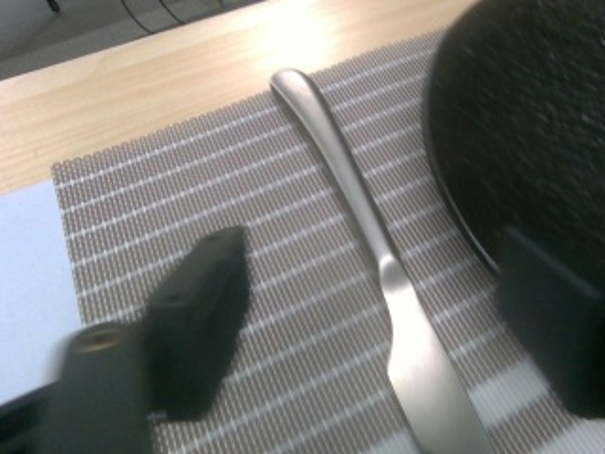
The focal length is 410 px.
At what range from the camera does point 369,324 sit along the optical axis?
0.14 meters

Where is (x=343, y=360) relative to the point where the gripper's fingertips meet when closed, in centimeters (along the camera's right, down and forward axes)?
(-0.5, 3.6, 2.2)

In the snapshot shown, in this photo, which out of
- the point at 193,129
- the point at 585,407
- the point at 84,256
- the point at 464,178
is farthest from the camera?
the point at 193,129

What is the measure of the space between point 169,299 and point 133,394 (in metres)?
0.02

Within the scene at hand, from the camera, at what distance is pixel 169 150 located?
17.9cm

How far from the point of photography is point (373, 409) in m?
0.13

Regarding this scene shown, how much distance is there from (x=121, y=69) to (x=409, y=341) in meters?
0.18

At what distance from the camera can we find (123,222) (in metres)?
0.17

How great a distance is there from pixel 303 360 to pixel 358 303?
27mm

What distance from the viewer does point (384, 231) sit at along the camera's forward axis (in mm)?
152

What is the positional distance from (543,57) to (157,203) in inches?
6.86

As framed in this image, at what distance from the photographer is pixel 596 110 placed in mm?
161

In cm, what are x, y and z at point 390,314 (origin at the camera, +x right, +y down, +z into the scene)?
(3.0, 3.0, 13.9)

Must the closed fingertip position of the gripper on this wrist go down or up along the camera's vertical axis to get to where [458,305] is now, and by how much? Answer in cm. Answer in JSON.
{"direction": "down", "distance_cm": 2.0}

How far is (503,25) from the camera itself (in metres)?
0.17

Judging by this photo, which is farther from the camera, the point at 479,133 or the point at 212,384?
the point at 479,133

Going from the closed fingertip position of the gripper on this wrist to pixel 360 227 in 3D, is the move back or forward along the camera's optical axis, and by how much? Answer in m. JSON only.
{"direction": "forward", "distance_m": 0.042}

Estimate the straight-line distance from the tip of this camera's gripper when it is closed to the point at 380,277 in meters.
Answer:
0.04

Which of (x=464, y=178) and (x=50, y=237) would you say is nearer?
(x=464, y=178)

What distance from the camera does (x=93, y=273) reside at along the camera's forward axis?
155 mm

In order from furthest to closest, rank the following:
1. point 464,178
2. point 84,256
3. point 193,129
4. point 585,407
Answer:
point 193,129
point 84,256
point 464,178
point 585,407

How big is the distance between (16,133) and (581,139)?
242 millimetres

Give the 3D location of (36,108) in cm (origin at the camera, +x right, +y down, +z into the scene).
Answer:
(-12.2, -5.5, 19.9)

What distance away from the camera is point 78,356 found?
0.07 metres

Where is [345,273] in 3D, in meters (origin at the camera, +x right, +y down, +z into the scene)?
(0.016, 0.017, 0.148)

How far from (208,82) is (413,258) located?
4.96 inches

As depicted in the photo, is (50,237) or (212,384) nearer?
(212,384)
